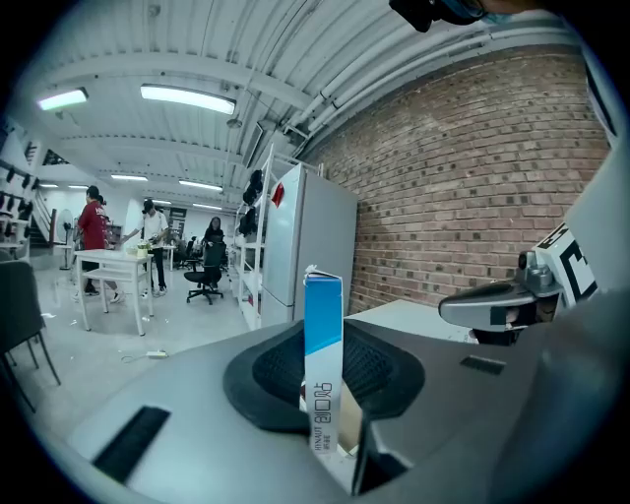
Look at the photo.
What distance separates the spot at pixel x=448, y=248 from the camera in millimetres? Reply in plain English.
Maybe 645 mm.
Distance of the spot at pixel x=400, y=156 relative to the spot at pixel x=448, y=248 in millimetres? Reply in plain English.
Roughly 725 mm in a straight line.
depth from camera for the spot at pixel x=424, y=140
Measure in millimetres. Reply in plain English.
The depth is 721 mm.
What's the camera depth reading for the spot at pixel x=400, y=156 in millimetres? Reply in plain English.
Approximately 883 mm.
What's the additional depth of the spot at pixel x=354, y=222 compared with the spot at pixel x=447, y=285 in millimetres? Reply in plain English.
That's about 482 mm.
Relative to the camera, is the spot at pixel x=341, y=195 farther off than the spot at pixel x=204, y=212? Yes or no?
no
